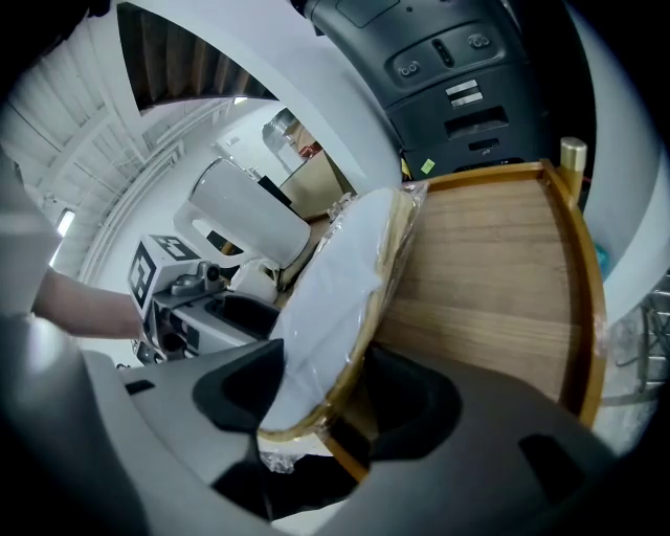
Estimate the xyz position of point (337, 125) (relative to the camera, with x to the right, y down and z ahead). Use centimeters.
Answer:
(3.7, -52.2, 46.3)

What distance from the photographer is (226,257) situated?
0.29 m

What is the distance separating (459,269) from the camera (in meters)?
0.11

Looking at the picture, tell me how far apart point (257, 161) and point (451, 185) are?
3608mm

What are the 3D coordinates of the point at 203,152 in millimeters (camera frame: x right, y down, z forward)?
(-2336, -2178, 2123)

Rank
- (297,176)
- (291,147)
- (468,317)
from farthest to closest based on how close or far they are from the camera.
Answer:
(291,147)
(297,176)
(468,317)

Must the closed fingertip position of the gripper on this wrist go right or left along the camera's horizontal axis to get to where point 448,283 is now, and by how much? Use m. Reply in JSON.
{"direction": "right", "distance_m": 0.104}

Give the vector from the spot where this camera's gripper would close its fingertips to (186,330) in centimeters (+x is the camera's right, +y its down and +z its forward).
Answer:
(-12.2, 0.5, 0.5)

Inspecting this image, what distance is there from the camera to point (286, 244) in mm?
340

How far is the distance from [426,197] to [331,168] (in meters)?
0.55

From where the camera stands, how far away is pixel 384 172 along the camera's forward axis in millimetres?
648

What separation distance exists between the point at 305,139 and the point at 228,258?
1167mm

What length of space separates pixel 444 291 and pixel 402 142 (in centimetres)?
68.3

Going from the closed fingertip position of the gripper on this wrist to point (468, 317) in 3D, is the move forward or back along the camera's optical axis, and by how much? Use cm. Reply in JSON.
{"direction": "back", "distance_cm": 2.1}

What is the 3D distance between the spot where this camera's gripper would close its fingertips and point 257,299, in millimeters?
123

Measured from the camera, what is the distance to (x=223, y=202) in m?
0.26

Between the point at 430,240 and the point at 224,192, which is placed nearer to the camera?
the point at 430,240

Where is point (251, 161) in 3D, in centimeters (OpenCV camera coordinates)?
(-150.6, -211.1, 263.5)

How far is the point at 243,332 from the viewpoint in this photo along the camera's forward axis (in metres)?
0.12

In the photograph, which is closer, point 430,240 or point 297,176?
point 430,240

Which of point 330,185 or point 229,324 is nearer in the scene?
point 229,324

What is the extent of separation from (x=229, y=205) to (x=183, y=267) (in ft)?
0.57

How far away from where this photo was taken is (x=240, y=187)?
0.878ft

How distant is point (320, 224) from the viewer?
0.36 meters

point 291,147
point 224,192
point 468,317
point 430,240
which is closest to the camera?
point 468,317

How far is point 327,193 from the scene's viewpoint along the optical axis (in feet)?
2.28

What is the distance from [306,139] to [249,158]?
8.075 ft
